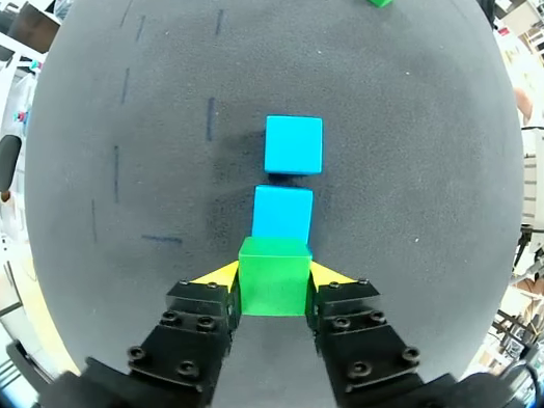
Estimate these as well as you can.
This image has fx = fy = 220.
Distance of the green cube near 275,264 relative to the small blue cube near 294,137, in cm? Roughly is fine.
6cm or so.
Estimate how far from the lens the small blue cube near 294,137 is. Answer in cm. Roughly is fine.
Its depth is about 11cm.
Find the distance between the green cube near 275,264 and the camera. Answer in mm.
Roughly 86mm.
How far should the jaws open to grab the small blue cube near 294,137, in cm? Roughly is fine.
About 3cm, judging by the image.
